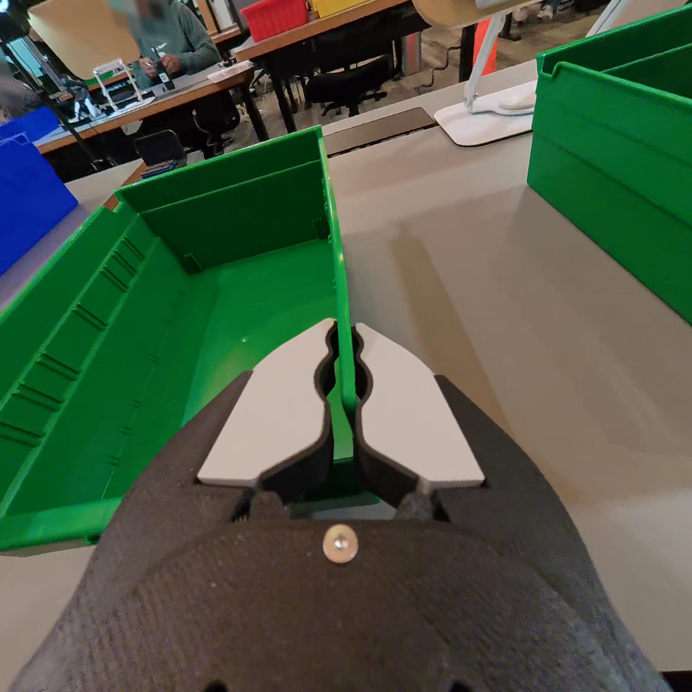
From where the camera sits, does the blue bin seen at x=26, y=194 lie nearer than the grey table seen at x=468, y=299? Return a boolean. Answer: false
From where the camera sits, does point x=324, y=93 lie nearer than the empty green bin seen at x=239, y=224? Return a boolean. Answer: false
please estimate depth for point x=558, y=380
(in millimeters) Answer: 180
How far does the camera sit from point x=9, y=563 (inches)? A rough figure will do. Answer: 7
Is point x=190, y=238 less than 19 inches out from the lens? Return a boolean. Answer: true
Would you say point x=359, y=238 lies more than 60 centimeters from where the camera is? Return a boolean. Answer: false
